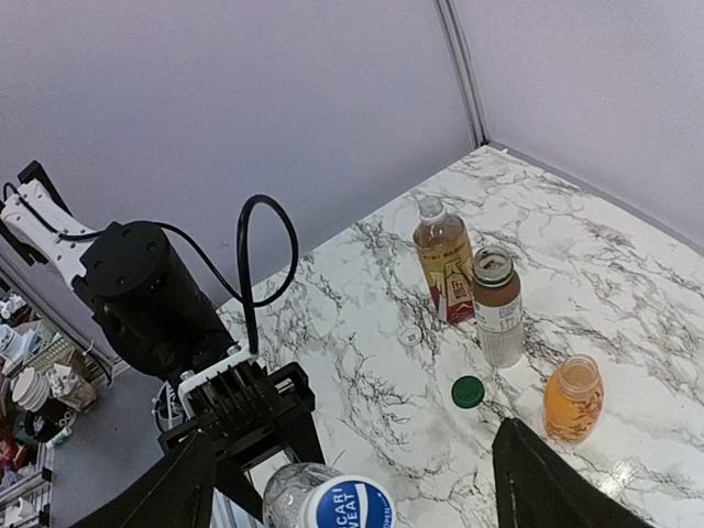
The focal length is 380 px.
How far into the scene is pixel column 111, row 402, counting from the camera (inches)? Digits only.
25.8
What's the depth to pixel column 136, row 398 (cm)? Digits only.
63.7
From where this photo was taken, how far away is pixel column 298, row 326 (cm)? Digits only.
62.0
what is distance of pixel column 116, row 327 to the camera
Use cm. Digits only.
24.8
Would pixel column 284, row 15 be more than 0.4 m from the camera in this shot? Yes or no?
yes
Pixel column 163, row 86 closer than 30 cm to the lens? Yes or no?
no
